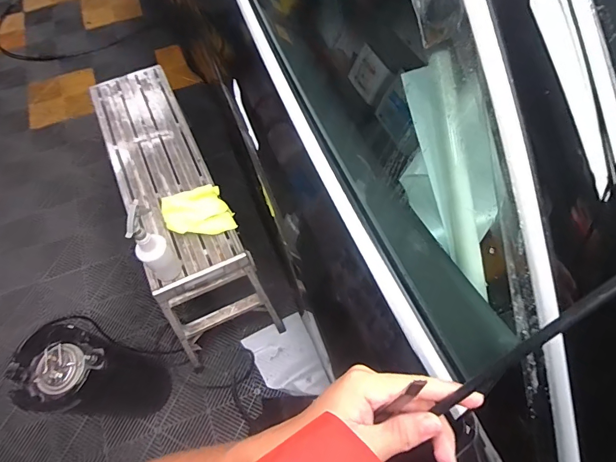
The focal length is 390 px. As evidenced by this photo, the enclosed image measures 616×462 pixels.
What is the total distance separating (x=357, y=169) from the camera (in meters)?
1.203

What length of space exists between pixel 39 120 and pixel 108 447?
1853 mm

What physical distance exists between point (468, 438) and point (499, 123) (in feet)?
1.330

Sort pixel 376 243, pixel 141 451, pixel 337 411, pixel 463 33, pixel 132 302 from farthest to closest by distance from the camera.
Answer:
pixel 132 302
pixel 141 451
pixel 376 243
pixel 463 33
pixel 337 411

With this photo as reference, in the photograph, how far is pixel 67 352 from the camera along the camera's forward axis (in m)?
1.033

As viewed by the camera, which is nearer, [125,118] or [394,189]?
[394,189]

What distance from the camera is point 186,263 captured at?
122.9cm

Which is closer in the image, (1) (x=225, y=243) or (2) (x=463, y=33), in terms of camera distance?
(2) (x=463, y=33)

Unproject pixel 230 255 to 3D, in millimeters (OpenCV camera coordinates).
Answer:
(-250, 79, 1240)

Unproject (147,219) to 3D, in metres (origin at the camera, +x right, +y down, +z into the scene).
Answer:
(-0.539, -0.037, 1.283)

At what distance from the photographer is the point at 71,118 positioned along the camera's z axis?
230.8 centimetres

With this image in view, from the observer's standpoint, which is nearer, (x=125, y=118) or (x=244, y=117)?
(x=244, y=117)

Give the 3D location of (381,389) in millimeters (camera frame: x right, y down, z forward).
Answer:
(56, 121, 296)

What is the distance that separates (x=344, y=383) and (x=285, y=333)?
1360 mm

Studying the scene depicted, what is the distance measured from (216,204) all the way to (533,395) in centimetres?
106.0

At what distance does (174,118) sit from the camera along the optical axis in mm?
1517

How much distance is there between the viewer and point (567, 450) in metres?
0.400

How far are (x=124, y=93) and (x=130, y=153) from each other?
31.2 cm

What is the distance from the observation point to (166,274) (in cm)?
121.7

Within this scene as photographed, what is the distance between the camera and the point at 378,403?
0.294 m

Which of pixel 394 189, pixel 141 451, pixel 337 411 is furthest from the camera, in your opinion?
pixel 141 451

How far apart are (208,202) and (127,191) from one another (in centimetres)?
31.5

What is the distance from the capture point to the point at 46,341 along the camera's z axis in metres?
1.033
